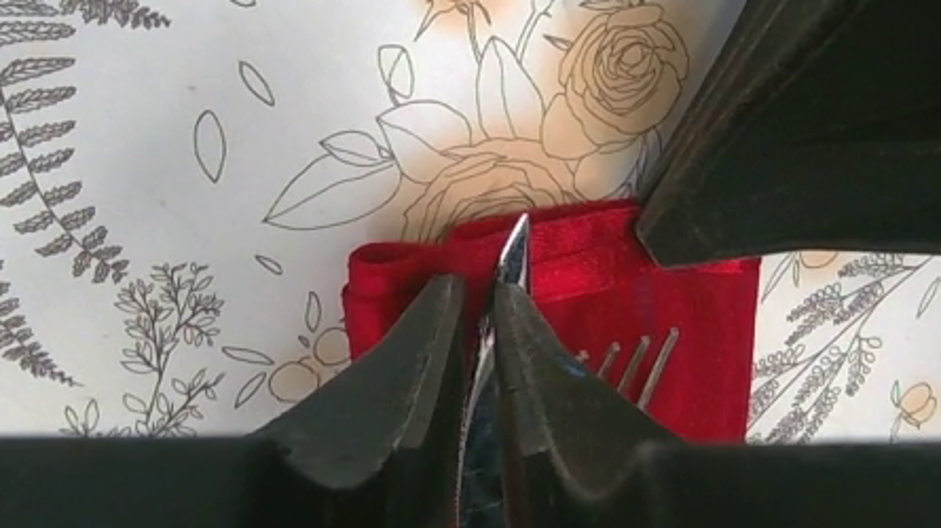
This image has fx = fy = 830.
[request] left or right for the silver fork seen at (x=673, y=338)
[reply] Right
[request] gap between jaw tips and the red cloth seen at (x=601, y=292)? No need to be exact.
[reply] 0.03 m
